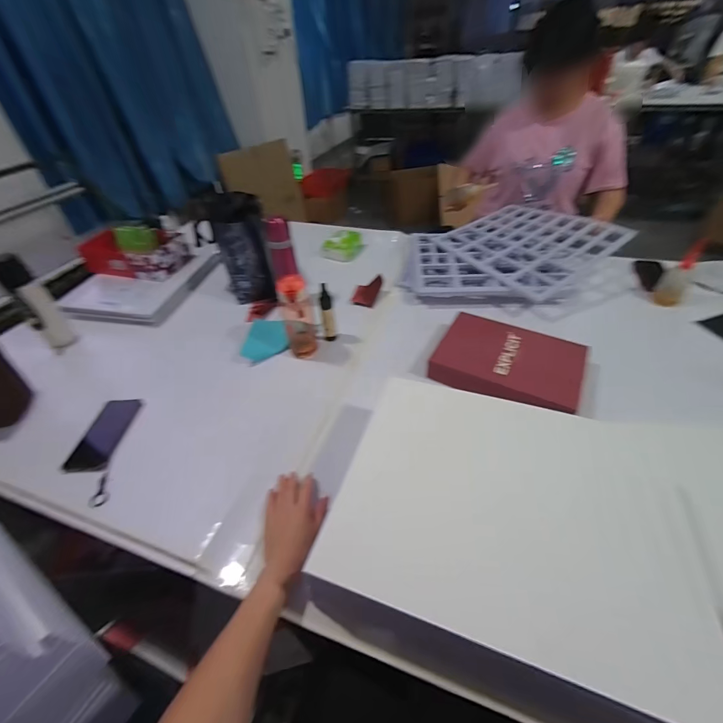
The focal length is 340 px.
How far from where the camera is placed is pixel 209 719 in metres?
0.324

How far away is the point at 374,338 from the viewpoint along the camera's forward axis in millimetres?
926

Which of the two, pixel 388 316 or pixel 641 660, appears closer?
pixel 641 660

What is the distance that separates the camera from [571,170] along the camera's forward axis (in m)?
1.178

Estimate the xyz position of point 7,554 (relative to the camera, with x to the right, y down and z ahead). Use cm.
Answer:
(-49.7, 27.1, 48.4)

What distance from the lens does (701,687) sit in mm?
435

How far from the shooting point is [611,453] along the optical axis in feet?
1.781

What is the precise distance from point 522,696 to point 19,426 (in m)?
1.017

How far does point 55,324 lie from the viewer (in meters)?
0.906

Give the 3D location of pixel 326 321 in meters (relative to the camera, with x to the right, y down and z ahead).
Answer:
(-0.088, -0.102, 0.865)

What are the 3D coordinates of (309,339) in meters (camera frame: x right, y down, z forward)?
(-0.134, -0.056, 0.881)

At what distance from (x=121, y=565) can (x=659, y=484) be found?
1346 mm

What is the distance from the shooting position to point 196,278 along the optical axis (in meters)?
1.113

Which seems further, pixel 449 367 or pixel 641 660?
pixel 449 367

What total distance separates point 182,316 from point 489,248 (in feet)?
3.221

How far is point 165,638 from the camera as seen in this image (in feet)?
2.959

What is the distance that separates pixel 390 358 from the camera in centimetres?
88.4

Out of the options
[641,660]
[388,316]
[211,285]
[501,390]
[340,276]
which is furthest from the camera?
[340,276]

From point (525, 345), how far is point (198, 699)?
2.593 ft

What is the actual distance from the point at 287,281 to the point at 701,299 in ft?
3.857

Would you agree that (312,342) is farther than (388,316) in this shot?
No

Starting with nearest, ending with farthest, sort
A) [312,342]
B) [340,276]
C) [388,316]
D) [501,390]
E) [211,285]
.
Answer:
[501,390], [312,342], [388,316], [211,285], [340,276]

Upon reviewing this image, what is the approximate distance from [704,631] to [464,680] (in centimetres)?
31.8
